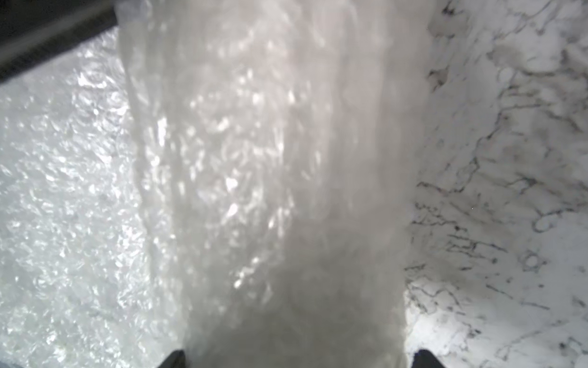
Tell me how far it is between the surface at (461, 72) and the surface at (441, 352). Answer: 3.8 in.
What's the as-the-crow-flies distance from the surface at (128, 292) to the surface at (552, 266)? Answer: 7.1 in.
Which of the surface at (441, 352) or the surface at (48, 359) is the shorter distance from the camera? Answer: The surface at (441, 352).
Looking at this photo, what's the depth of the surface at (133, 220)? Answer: 5.9 in.
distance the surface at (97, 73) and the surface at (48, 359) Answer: 6.4 in.
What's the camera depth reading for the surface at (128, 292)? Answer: 6.3 in.
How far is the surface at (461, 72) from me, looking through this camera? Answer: 4.0 in.
